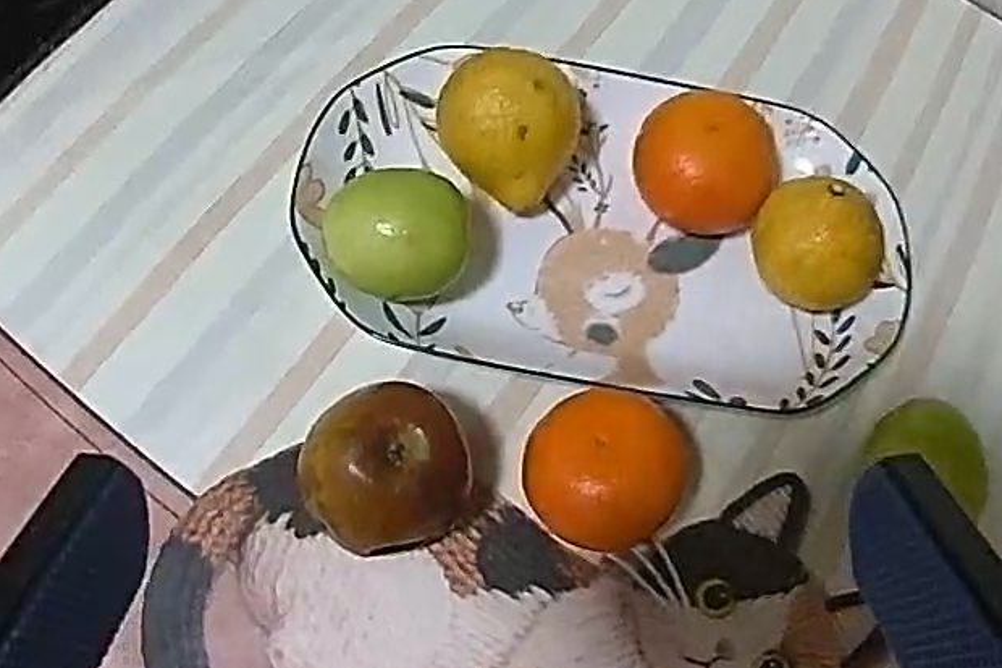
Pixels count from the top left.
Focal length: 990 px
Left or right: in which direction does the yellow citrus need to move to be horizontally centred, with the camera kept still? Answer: left
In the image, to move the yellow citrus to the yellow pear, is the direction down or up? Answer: up
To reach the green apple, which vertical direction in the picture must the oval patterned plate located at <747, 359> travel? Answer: up
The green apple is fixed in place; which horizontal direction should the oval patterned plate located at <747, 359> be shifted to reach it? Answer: left
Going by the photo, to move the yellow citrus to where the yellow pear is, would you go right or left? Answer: left
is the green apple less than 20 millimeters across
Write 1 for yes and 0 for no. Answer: 0
